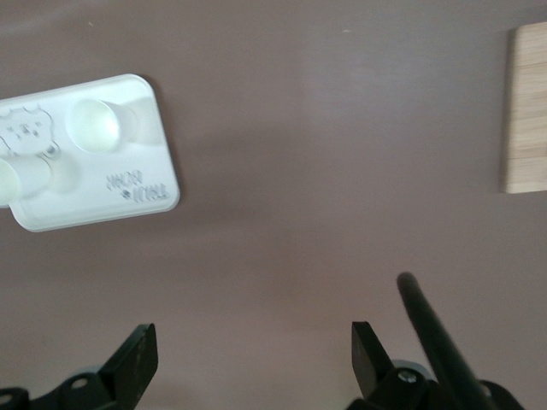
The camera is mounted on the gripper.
quick q: the spot at (68,301) under 500 mm from the cam? Write 1 for yes and 0 for no.

0

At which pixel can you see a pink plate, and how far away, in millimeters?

No pink plate visible

Locate the tray and estimate the distance from the camera (millimeters).

(145,192), 566 mm

the depth at the spot at (374,262)?

574 mm

